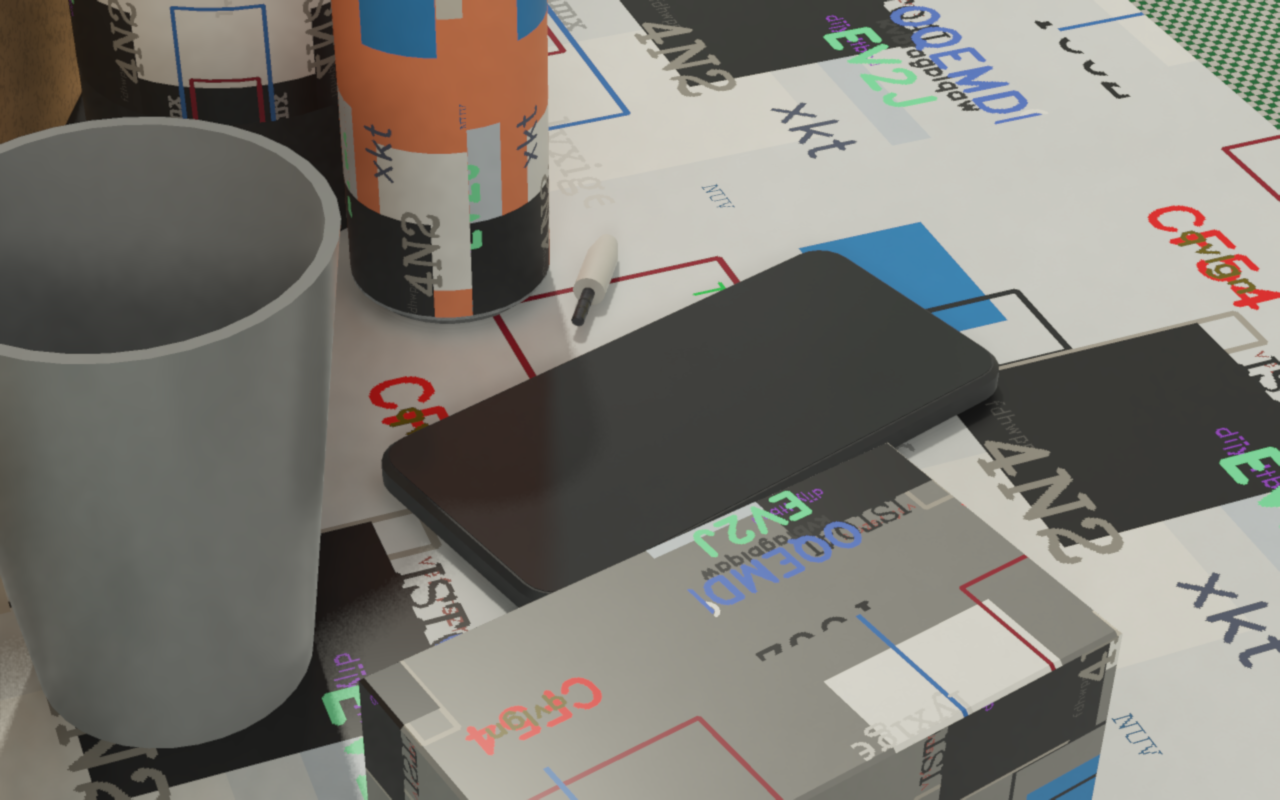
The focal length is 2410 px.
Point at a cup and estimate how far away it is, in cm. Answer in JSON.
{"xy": [166, 442], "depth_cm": 44.6}
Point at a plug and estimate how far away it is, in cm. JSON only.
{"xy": [594, 276], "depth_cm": 63.2}
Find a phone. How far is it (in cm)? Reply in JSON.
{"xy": [684, 422], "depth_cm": 58.3}
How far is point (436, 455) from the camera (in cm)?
57.2
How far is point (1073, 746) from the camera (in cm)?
44.2
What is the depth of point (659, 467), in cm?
57.0
